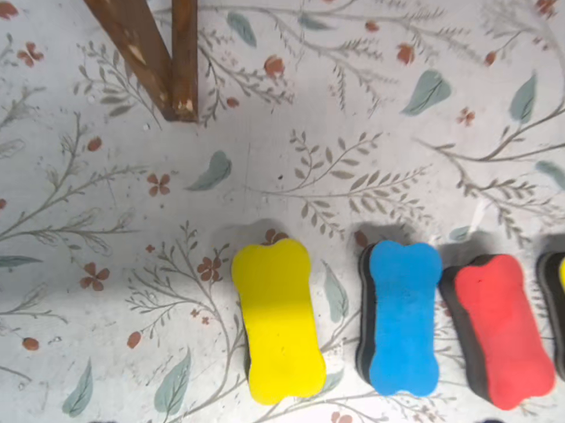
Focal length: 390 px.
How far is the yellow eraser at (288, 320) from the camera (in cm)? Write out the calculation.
Real size ≈ 3.3 cm
Edges: (245, 327), (313, 316)
Size in pixels = √((313 − 245)² + (327 − 316)²) = 69 px
Depth = focal length × real size ÷ size in pixels = 390 × 3.3 ÷ 69 = 18.7 cm
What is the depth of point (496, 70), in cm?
23.0
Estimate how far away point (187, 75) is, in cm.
19.1
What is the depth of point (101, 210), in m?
0.20
